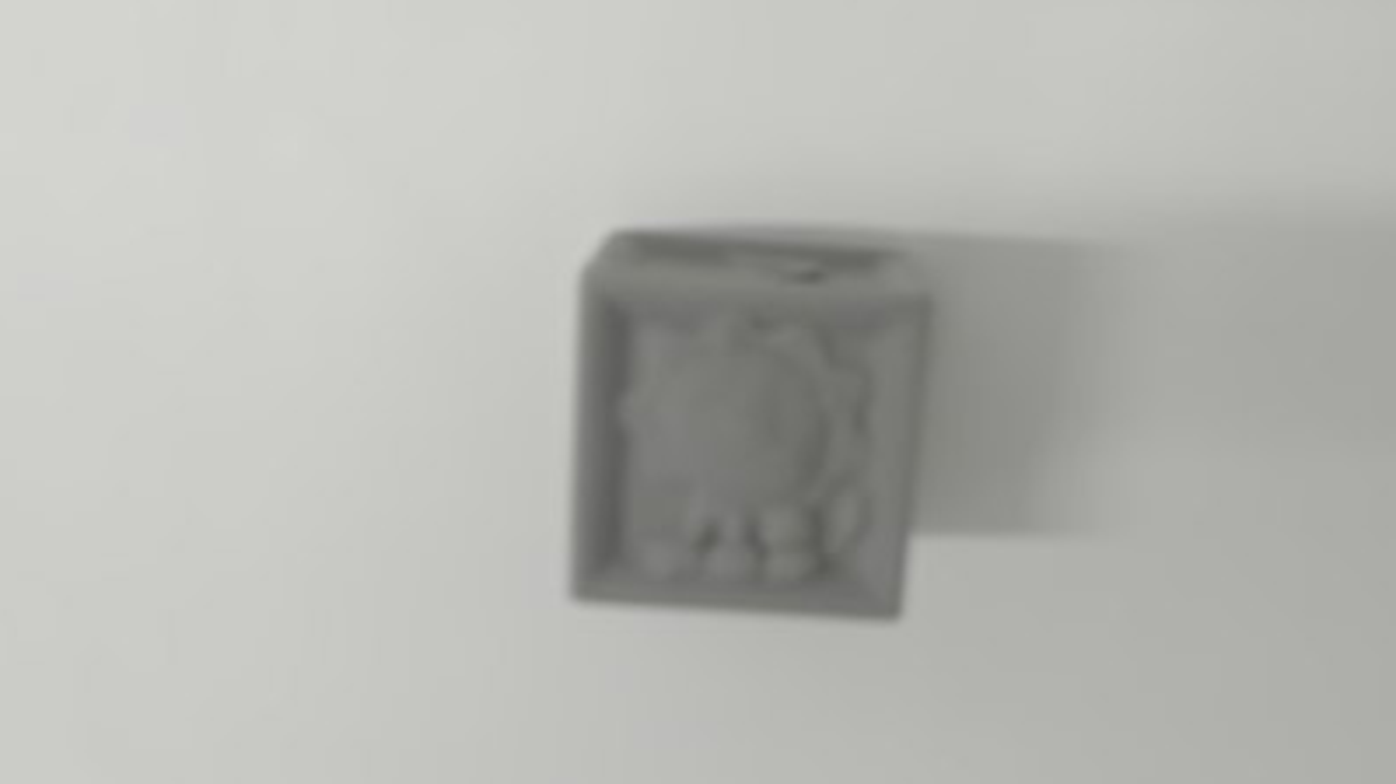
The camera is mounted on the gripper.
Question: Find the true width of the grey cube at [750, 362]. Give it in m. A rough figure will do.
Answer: Approx. 0.05 meters

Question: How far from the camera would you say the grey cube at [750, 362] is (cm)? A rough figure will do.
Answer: Approx. 27 centimeters

